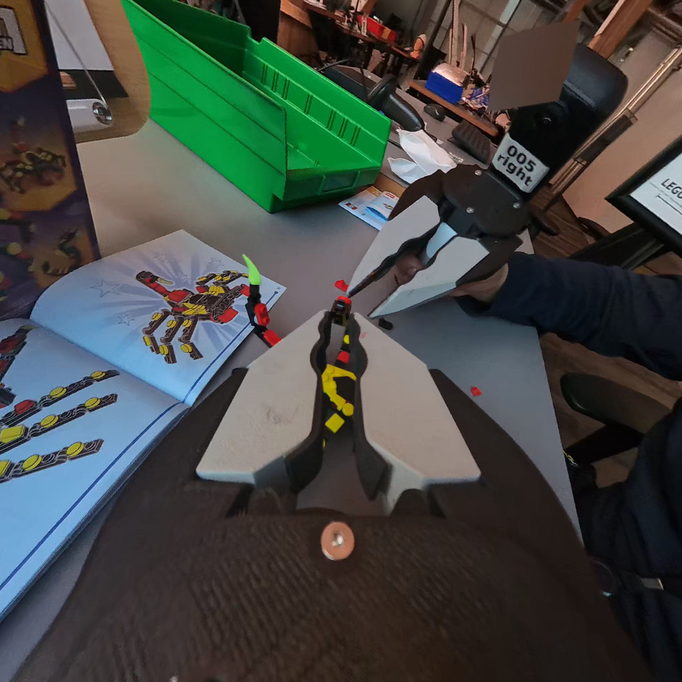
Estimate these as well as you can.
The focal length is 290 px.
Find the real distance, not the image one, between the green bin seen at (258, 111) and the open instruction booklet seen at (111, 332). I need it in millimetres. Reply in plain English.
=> Approximately 232 mm.
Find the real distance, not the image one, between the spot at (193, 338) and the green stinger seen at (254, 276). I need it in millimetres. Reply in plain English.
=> Approximately 61 mm.
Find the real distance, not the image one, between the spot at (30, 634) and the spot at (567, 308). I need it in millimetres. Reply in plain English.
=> Approximately 474 mm.
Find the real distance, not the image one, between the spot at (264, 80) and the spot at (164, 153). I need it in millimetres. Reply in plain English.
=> Approximately 247 mm.
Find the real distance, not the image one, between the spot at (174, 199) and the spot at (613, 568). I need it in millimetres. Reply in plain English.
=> Approximately 558 mm.
